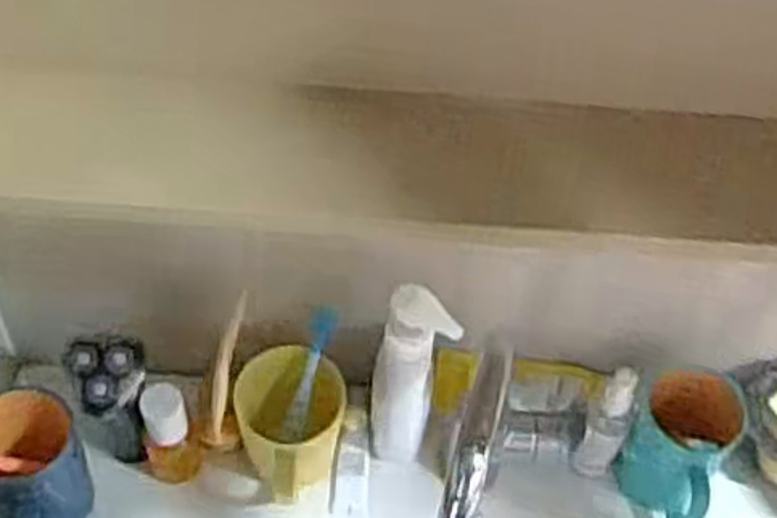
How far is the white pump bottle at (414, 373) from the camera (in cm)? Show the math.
Opposite edges: (429, 289), (389, 462)
Real span ≈ 13.7 cm
Span in pixels = √((429 − 389)² + (462 − 289)²) = 178 px
Focal length ≈ 1070 px
Depth = focal length × real span ÷ span in pixels = 1070 × 13.7 ÷ 178 = 82.4 cm
